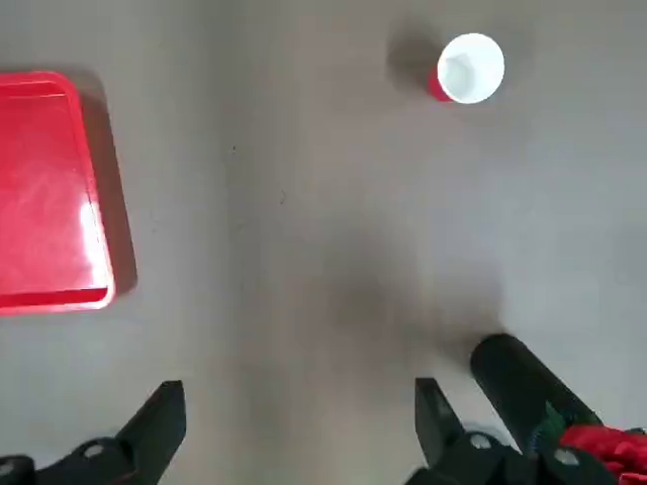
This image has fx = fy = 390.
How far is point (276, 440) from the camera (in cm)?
66.2
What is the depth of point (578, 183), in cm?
55.9
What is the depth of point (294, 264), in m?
0.592
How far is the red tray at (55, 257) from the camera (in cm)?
55.9
